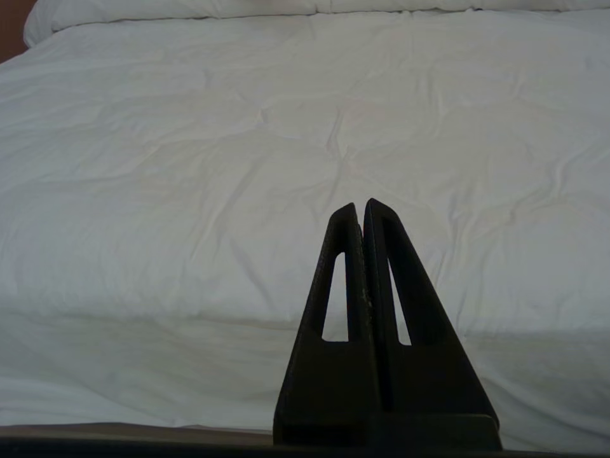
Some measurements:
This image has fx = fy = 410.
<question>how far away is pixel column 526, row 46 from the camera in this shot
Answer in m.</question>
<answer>Maybe 0.880 metres.</answer>
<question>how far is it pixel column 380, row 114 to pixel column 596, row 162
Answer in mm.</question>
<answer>Approximately 328 millimetres.</answer>
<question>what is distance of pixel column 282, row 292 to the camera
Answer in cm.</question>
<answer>It's about 43.8 centimetres away.</answer>
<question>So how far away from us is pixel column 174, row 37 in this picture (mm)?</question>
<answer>Maybe 1025 millimetres.</answer>
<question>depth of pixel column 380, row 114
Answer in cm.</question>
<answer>69.1 centimetres or so.</answer>
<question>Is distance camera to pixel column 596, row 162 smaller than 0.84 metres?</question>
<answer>Yes</answer>
